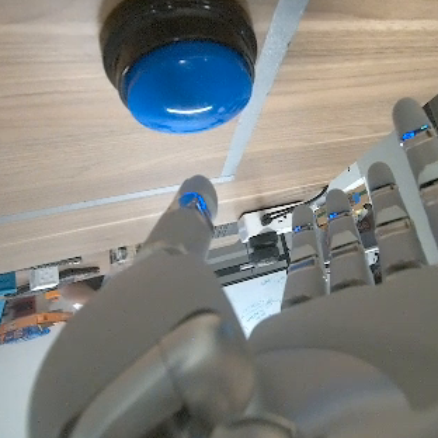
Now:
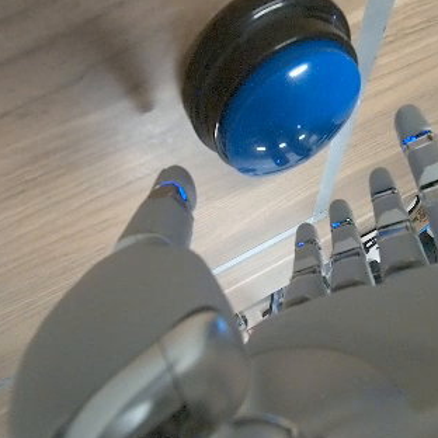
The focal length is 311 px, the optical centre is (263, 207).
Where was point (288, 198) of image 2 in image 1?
[196, 154]
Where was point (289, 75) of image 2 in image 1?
[178, 61]
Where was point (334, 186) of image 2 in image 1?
[243, 156]
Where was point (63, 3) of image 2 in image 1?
out of view
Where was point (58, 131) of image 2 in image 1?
out of view
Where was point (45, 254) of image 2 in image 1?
out of view
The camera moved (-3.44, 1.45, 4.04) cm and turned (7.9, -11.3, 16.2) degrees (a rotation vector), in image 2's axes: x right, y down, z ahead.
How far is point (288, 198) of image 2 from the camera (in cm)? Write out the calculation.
In image 1: (196, 154)
Lens distortion: small
With the camera's turn undone = (196, 154) rotated by (-7.9, 11.3, -16.2) degrees = (252, 209)
Disparity in x = 252 - 288 = -36 px
Pixels from centre = 252 - 263 = -11 px
Depth = (focal length · move right - pixels from centre · move ahead) / disparity = (311 · (-3.44) - (-11) · 4.04) / (-36) = (-1069.84 - (-44.44)) / (-36) = -1025.4 / (-36) = 28.5 cm
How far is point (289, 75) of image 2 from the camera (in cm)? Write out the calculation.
In image 1: (178, 61)
Lens distortion: small, but non-square pixels can throw off triangulation
Depth ≈ 12.4 cm
